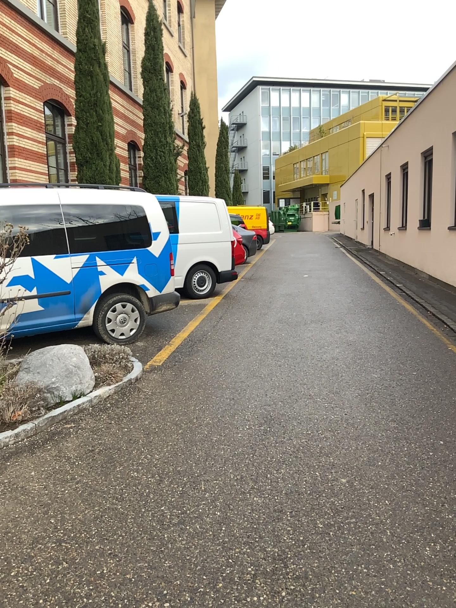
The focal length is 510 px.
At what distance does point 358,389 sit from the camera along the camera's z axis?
437cm

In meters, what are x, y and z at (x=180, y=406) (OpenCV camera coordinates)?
(-0.38, 0.88, 4.09)

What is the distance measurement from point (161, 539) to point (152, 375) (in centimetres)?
246

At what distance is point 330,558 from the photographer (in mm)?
2279

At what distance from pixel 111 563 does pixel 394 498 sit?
1507 millimetres

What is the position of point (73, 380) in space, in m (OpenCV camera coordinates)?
(-1.24, 0.67, 4.10)

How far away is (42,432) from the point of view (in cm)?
359

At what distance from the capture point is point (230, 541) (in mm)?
2396

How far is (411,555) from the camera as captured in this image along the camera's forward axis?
2297 millimetres

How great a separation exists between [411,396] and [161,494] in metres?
2.40

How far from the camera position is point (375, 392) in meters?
4.32

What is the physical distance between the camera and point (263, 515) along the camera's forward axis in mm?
2596

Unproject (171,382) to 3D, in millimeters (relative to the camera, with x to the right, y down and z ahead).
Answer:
(-513, 779, 4629)

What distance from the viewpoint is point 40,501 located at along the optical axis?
274 cm

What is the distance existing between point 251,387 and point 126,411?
1.14 meters

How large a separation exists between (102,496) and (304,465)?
1.21 metres

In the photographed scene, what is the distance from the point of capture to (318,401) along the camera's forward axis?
13.5 ft

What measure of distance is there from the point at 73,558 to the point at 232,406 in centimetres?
196
